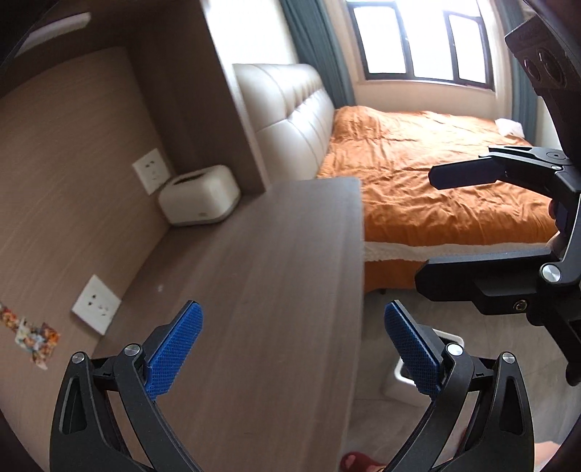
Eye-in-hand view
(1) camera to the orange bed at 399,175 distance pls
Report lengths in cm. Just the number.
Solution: 88.5
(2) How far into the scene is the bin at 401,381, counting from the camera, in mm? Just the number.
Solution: 517
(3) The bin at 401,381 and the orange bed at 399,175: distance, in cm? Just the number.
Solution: 82.1
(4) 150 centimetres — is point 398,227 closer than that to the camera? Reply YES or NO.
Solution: YES.
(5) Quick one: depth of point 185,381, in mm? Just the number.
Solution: 208
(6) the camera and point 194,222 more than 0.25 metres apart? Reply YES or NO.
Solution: YES.
